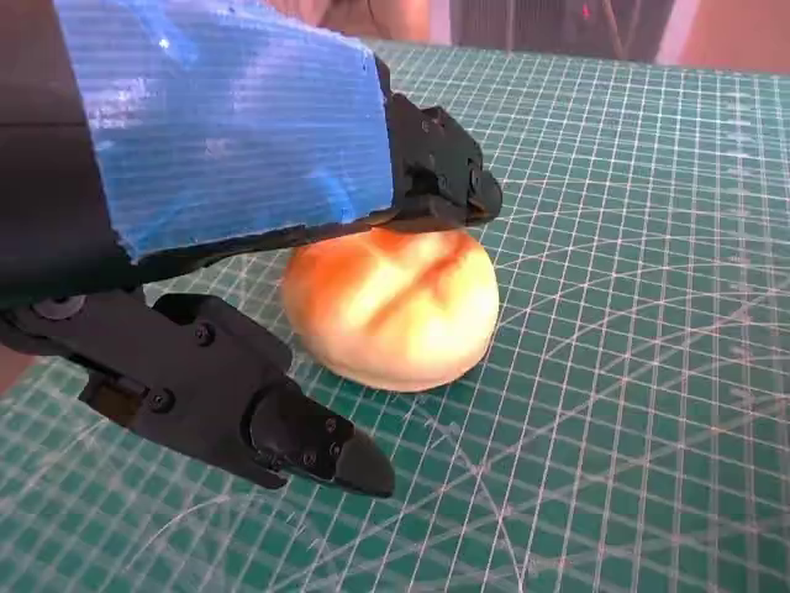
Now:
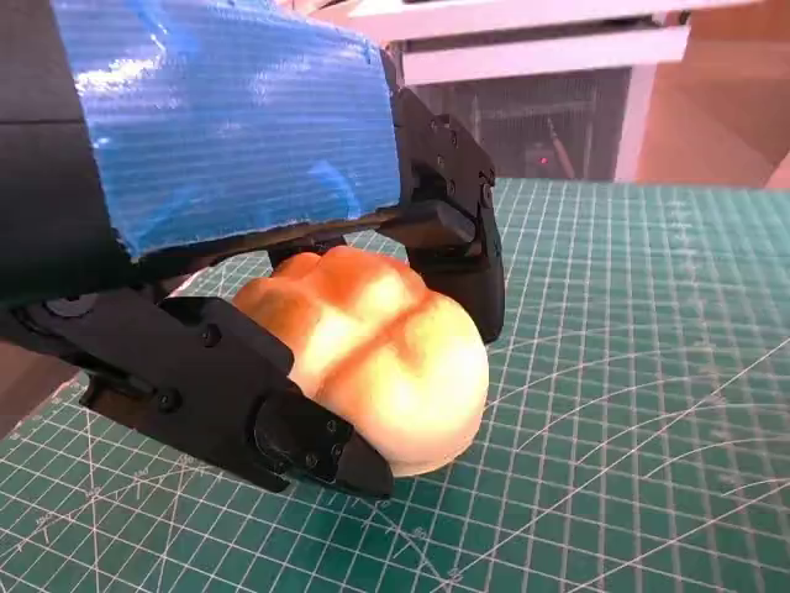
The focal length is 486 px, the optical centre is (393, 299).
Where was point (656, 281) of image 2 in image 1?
[700, 188]
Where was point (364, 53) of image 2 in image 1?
moved
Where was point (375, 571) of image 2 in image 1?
[414, 459]
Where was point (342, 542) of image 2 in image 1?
[385, 433]
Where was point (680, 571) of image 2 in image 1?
[682, 470]
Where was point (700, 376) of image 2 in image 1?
[730, 292]
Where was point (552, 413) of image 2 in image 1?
[581, 322]
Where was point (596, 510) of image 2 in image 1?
[614, 415]
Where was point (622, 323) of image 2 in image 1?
[659, 233]
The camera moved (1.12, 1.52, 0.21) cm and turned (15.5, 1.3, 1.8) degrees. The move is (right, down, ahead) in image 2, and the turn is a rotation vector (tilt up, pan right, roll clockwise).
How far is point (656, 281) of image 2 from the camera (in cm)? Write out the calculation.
Match in image 1: (700, 188)
Lens distortion: small
Without the rotation = (700, 188) rotated by (-15.5, -1.3, -1.8) degrees = (676, 313)
Disparity in y = 313 - 281 = 32 px
Pixels from centre = 313 - 299 = 14 px
Depth = (focal length * move down - pixels from centre * move ahead) / disparity = (486 * 1.52 - 14 * 0.21) / 32 = (738.72 - 2.94) / 32 = 735.78 / 32 = 23.0 cm
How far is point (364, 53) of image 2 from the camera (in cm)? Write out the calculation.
Match in image 1: it moved, so can't triangulate
Depth: about 8.2 cm
